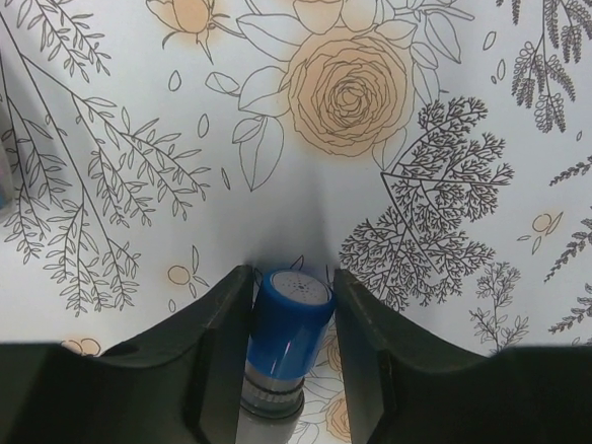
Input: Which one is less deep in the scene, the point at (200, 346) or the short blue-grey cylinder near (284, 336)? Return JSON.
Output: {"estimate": "point at (200, 346)"}
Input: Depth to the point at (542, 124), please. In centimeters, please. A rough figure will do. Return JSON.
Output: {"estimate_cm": 14}
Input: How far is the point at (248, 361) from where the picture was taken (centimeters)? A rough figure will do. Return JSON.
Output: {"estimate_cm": 14}
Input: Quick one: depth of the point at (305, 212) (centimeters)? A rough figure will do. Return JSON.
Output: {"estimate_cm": 14}
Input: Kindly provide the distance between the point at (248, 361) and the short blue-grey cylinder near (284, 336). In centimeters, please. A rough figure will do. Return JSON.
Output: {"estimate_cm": 2}
